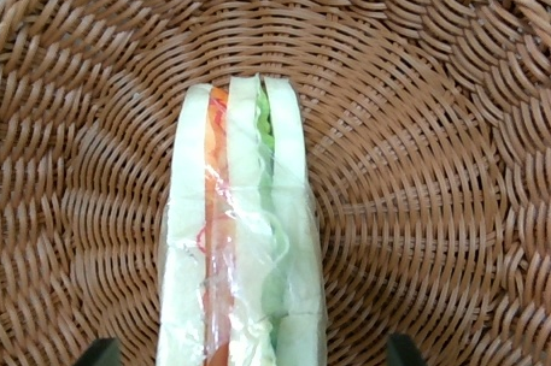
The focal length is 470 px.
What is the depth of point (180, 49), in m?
0.231
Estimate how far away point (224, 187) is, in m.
0.166
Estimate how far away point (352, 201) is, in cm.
22.2
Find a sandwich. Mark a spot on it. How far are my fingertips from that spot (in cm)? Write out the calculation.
Where the fingertips would meet: pixel (249, 322), depth ≈ 16.3 cm
Sandwich: pixel (242, 275), depth ≈ 14.5 cm
Forward = object depth − fingertip depth = 14.5 − 16.3 = -1.8 cm
Right of the fingertips ≈ -0.1 cm
Down from the fingertips ≈ -2.1 cm
Distance = √(forward² + right² + down²) = √((-1.8)² + (-0.1)² + (-2.1)²) = 2.8 cm
